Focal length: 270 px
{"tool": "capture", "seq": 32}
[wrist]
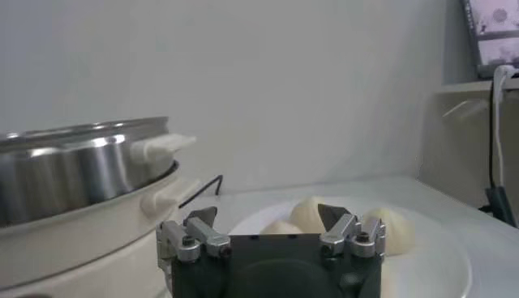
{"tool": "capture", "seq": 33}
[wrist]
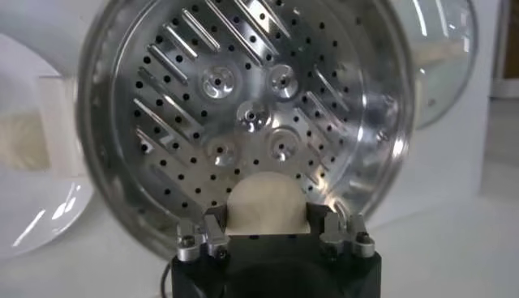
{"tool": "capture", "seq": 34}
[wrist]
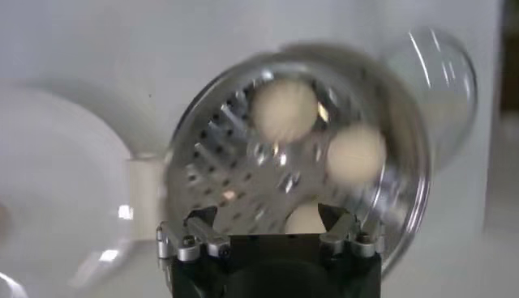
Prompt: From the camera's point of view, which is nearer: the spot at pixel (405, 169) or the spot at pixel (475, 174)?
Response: spot at pixel (405, 169)

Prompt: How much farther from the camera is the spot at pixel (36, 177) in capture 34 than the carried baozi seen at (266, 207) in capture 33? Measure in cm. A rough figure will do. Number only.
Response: 16

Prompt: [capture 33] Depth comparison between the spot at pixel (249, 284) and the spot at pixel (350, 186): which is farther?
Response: spot at pixel (350, 186)

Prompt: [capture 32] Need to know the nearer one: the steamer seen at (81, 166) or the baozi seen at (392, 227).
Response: steamer

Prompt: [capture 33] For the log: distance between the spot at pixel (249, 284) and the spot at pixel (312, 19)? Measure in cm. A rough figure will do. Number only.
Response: 27

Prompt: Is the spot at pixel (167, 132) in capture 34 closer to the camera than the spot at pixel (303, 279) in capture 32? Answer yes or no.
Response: No

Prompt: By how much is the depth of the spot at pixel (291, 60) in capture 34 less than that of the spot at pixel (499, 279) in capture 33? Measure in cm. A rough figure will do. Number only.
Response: 13

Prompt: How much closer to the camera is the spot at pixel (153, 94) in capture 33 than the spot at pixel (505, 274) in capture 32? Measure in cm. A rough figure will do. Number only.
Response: 6

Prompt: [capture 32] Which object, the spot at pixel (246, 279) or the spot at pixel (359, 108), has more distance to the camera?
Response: spot at pixel (359, 108)

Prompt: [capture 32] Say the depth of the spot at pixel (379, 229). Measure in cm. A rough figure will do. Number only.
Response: 17

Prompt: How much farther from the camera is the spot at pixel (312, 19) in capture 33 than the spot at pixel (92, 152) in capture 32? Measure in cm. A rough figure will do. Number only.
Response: 6

